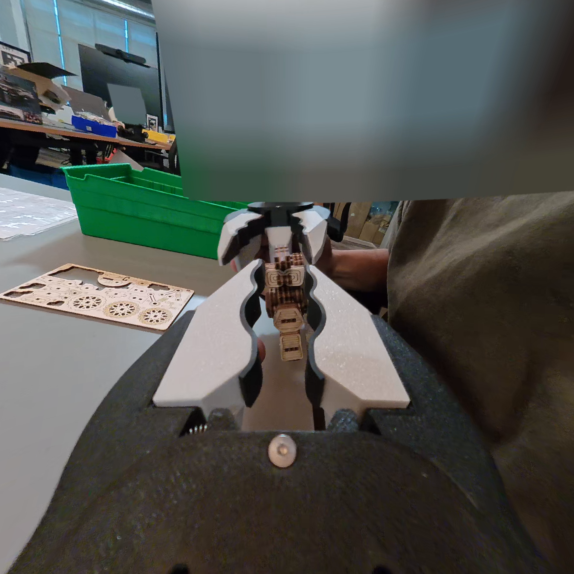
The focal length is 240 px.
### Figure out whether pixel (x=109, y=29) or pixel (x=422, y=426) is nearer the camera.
It's pixel (x=422, y=426).

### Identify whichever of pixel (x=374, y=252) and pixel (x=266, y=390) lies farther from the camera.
Pixel (x=374, y=252), I'd say.

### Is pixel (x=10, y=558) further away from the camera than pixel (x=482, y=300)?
No.

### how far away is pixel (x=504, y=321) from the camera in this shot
Roughly 155 millimeters from the viewpoint.

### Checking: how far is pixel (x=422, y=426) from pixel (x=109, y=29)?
Estimated: 8164 millimeters.

